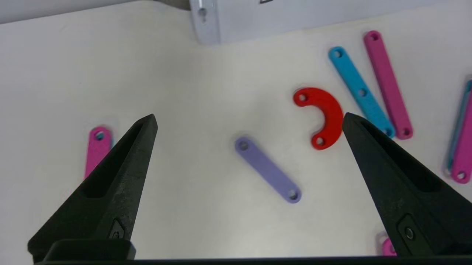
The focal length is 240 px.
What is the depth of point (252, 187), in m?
0.247
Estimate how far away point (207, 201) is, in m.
0.242
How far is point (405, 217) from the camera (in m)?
0.078
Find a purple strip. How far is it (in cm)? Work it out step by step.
Pixel: (268, 169)
Edges: (237, 139), (298, 200)
Size in pixels = √((298 - 237)² + (200 - 139)²) = 86 px
True size ≈ 8.8 cm
Distance = focal length × true size / size in pixels = 240 × 8.8 / 86 = 24.6 cm
